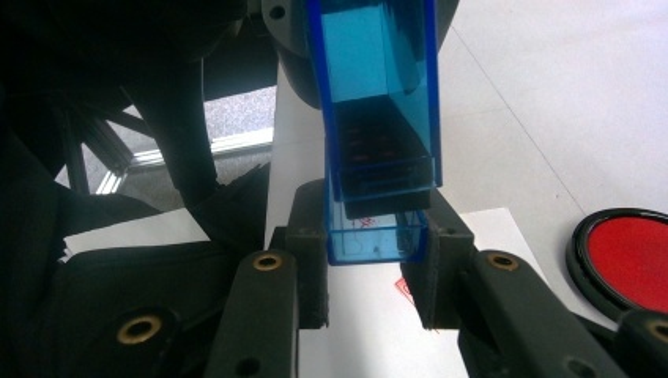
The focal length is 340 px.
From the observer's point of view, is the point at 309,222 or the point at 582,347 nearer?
the point at 582,347

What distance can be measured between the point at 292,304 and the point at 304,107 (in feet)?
0.910

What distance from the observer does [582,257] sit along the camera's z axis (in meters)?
0.174

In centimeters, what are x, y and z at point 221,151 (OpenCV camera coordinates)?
(-42.0, -13.6, 128.4)

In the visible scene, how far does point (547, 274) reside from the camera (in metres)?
0.184

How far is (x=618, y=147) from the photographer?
23.3 cm

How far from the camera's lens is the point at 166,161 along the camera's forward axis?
0.457 meters

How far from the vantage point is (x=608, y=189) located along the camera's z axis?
0.212m

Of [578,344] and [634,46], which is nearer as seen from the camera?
[578,344]

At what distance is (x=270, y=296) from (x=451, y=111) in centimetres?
26.2

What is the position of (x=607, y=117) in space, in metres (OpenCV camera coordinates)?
(0.203, -0.053, 0.252)

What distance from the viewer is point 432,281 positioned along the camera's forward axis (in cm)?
7.7

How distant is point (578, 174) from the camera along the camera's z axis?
22.4 cm

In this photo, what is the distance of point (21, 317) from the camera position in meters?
0.178

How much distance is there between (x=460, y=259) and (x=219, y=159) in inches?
49.91

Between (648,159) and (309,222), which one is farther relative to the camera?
(648,159)

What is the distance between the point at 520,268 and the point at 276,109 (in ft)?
0.937

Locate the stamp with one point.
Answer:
(375, 87)
